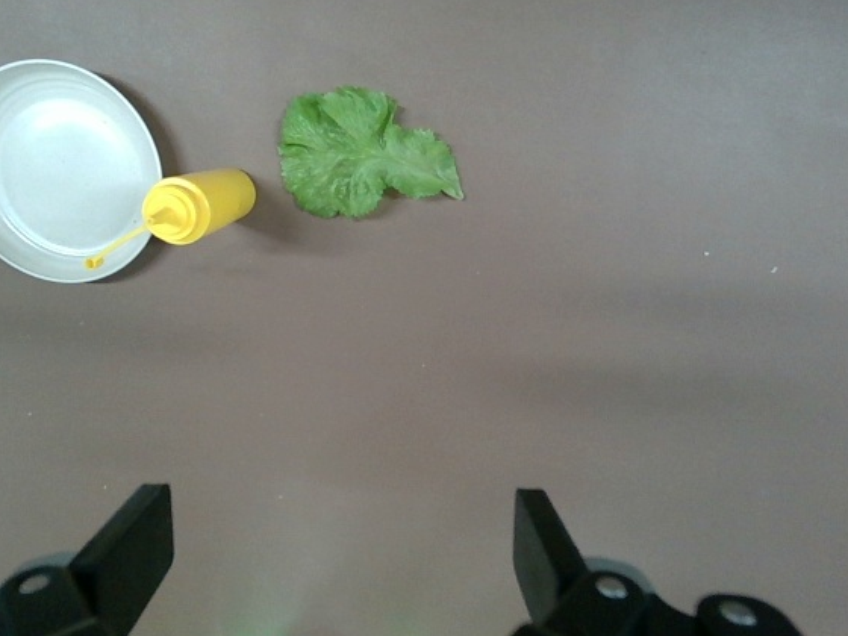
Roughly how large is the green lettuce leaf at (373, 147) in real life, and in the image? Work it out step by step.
Physical size ~ 14.0 cm
Endpoints: (282, 164), (435, 137)
Size in pixels = sqrt((435 - 282)**2 + (164 - 137)**2) = 155 px
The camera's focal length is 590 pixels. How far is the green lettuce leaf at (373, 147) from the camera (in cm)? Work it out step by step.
Distance from the camera = focal length * physical size / size in pixels = 590 * 14.0 / 155 = 53.3 cm
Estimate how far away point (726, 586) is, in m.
0.62
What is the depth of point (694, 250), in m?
0.54
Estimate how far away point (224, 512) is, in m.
0.63
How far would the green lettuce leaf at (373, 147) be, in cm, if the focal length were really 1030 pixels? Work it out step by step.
Distance from the camera = focal length * physical size / size in pixels = 1030 * 14.0 / 155 = 93.0 cm
